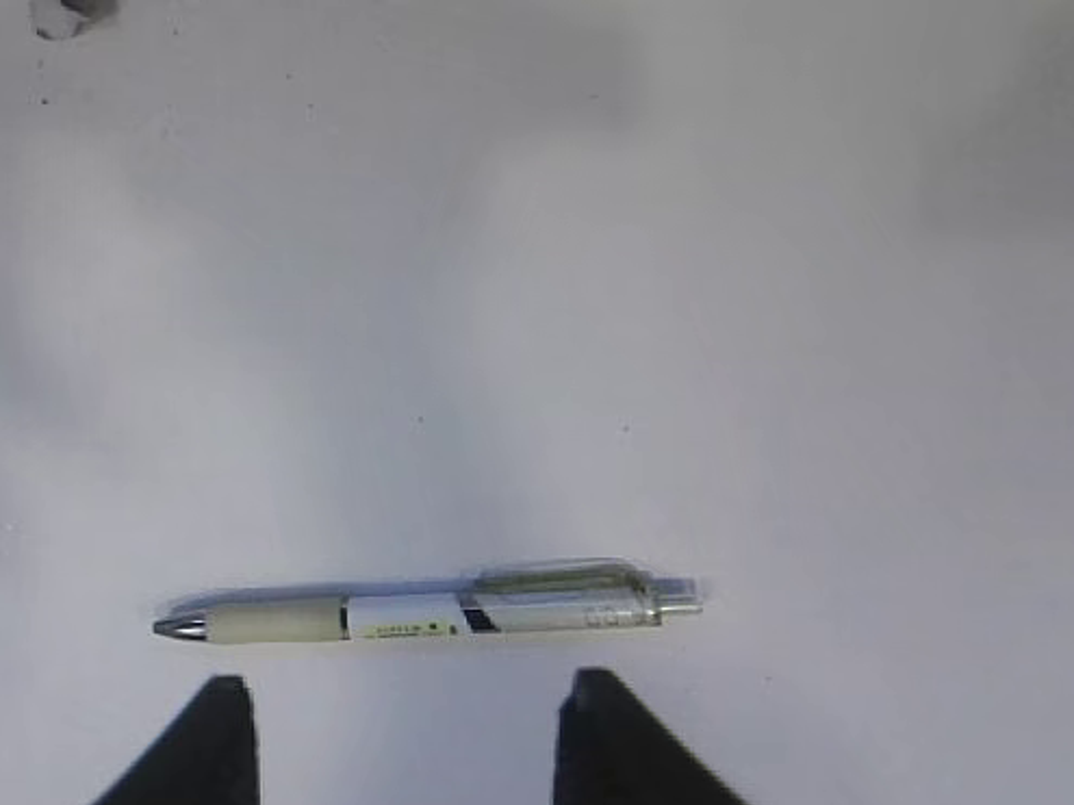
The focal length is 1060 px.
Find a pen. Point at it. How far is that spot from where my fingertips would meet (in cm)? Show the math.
Where the fingertips would meet: pixel (401, 702), depth ≈ 12.1 cm
Pen: pixel (554, 597), depth ≈ 28.2 cm
Ahead = object depth - fingertip depth = 28.2 - 12.1 = 16.1 cm
Right of the fingertips ≈ 3.9 cm
Down from the fingertips ≈ 0.6 cm
Straight-line distance = sqrt(ahead^2 + right^2 + down^2) = sqrt(16.1^2 + 3.9^2 + 0.6^2) = 16.6 cm
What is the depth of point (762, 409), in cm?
27.5
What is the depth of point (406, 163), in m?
0.273
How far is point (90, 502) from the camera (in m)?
0.299
